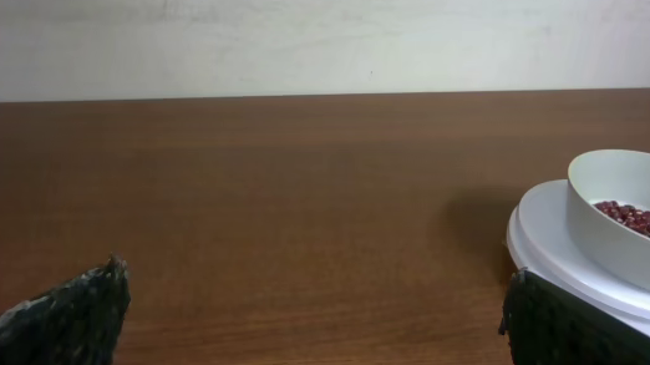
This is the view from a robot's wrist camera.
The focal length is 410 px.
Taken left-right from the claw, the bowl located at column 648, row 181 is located 258 mm right.
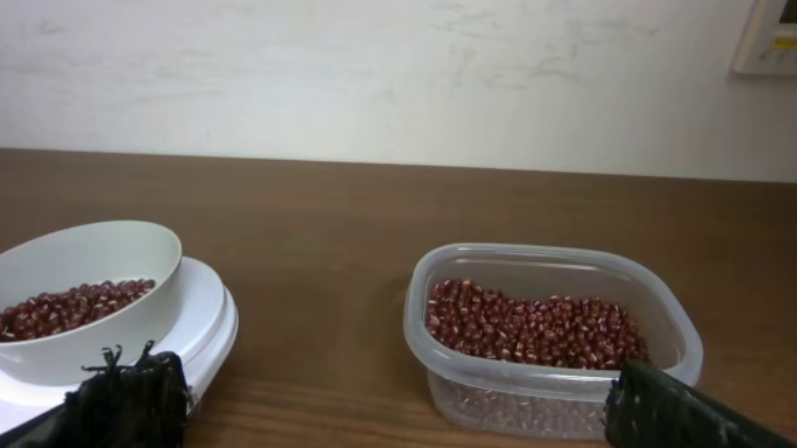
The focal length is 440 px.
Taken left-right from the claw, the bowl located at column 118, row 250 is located 209 mm left.
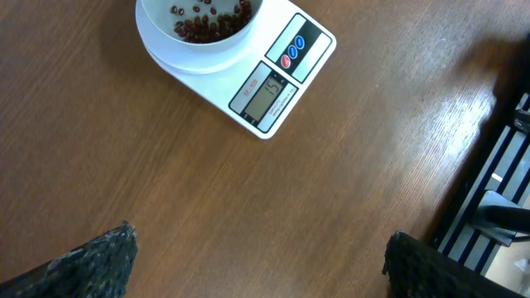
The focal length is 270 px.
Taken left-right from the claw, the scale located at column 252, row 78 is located 15 mm left.
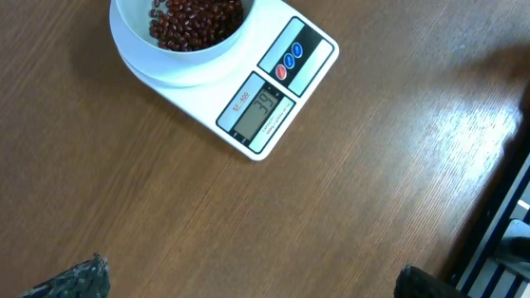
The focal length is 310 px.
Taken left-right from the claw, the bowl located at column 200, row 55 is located 48 mm left.
